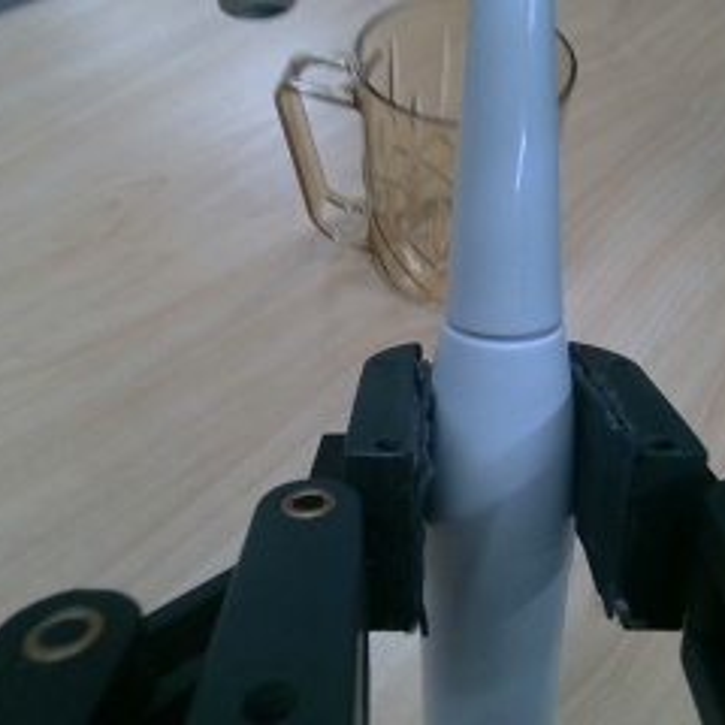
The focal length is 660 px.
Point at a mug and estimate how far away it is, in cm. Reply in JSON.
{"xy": [400, 74], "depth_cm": 25.0}
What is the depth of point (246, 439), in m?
0.253
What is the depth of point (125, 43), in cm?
38.8
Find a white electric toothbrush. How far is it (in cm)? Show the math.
Pixel: (499, 536)
Edge pixels: (436, 361), (566, 364)
Span in the image = √((566 - 436)² + (364 - 361)²) = 130 px
Physical span ≈ 1.8 cm
Distance from the camera = focal length × physical span / span in the image = 660 × 1.8 / 130 = 9.1 cm
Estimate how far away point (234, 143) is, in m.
0.344
